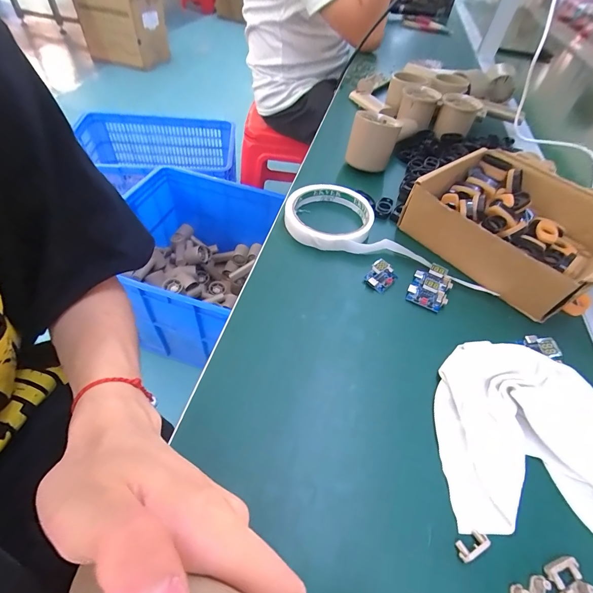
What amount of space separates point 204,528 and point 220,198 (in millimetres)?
1031

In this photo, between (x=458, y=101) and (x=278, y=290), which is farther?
(x=458, y=101)

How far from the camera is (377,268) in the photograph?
29.9 centimetres

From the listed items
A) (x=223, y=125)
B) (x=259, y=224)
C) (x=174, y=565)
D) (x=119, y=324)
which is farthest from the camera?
(x=223, y=125)

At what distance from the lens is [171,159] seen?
142.2 cm

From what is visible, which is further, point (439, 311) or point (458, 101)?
point (458, 101)

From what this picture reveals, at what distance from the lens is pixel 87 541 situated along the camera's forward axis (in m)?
0.101

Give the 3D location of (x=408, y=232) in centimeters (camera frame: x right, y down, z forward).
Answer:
(11.8, -6.7, 34.7)

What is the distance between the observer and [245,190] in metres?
1.005

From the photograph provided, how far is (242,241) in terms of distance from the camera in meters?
1.126

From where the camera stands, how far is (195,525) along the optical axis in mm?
117

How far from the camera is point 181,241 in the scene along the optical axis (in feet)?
3.691

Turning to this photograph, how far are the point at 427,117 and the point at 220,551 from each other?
0.568 meters

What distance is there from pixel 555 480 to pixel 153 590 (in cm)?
23.5

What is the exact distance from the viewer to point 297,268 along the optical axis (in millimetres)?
313

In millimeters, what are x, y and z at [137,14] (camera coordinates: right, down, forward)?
(-895, -1589, 1860)

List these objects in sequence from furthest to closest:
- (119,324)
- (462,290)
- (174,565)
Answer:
(462,290) → (119,324) → (174,565)

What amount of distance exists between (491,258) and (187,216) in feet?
3.370

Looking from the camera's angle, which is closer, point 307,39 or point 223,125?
point 307,39

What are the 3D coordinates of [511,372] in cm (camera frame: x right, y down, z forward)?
(15.0, 5.3, 23.0)

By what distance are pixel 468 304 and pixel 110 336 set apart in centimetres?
29.4

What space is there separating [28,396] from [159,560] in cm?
25.9

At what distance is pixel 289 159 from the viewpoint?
3.388ft
